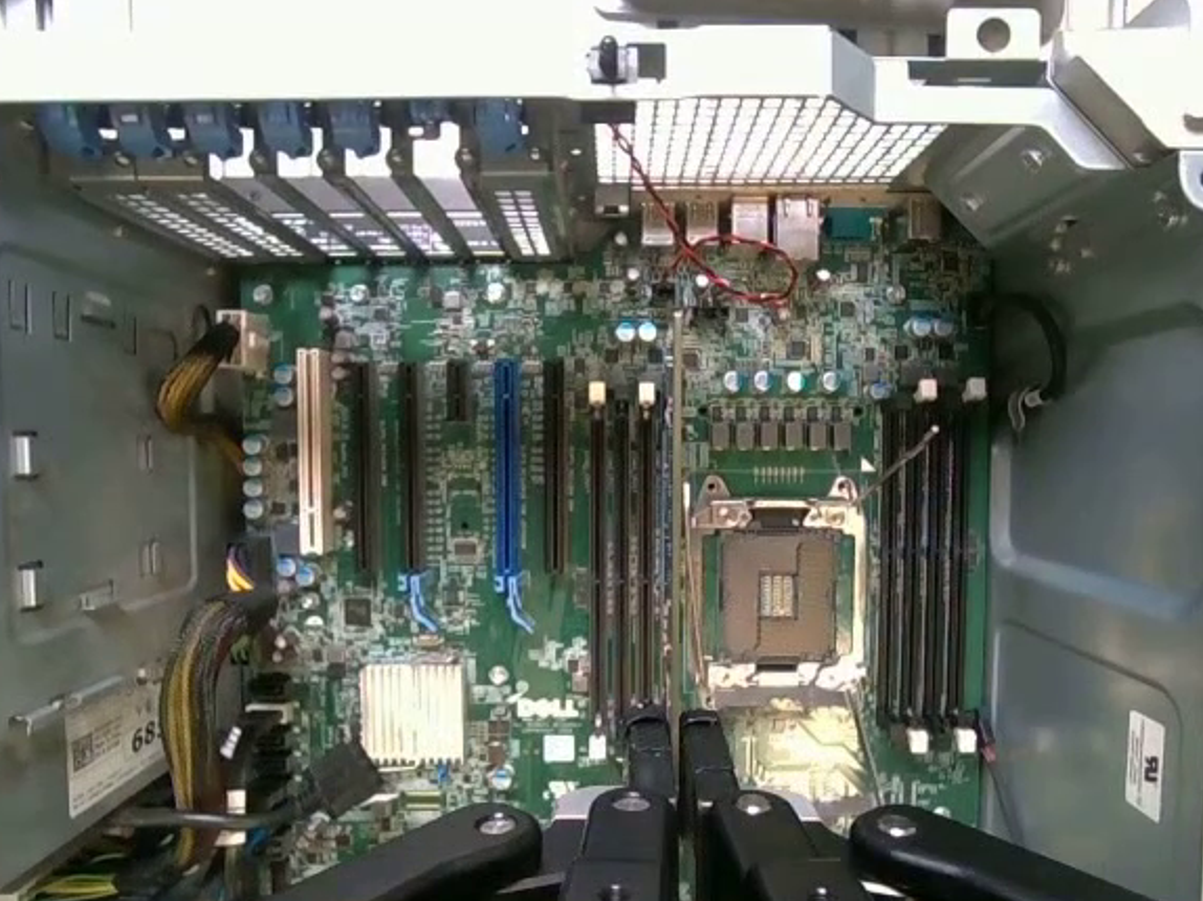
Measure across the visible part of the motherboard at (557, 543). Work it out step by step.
Real span ≈ 31.3 cm
Edge pixels: (247, 569), (985, 509)
Span in the image = √((985 − 247)² + (569 − 509)²) = 740 px
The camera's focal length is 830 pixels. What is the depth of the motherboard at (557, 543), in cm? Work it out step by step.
Depth = focal length × real span ÷ span in the image = 830 × 31.3 ÷ 740 = 35.1 cm
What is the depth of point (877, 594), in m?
0.36
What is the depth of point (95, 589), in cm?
26.9
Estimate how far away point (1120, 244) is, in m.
0.26
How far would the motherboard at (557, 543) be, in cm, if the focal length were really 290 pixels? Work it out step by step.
Depth = focal length × real span ÷ span in the image = 290 × 31.3 ÷ 740 = 12.3 cm
